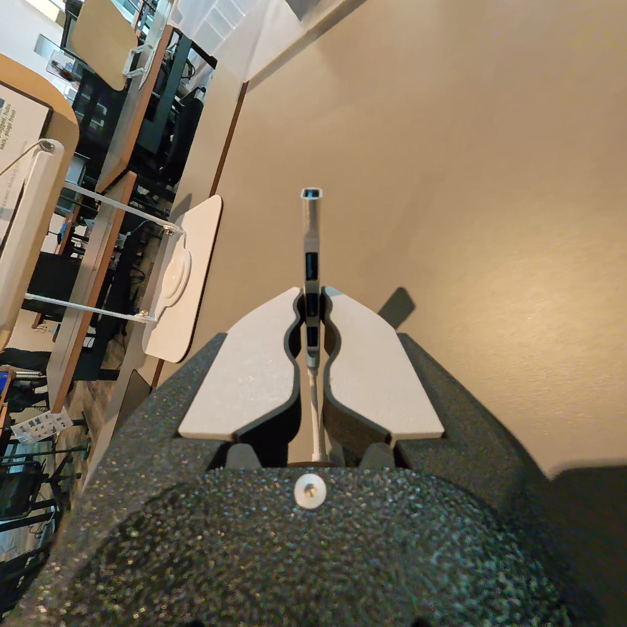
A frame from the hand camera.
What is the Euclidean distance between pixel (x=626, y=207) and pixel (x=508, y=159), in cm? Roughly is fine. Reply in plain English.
The distance is about 5 centimetres.
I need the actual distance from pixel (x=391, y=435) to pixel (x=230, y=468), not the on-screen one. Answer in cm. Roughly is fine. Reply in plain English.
My estimate is 4 centimetres.
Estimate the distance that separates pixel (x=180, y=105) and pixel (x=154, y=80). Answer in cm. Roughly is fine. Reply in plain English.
Somewhere around 75 centimetres.
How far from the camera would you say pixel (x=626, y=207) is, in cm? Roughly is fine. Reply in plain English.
Estimated at 10 centimetres.
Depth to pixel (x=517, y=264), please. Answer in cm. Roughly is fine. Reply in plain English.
Depth: 12 centimetres.
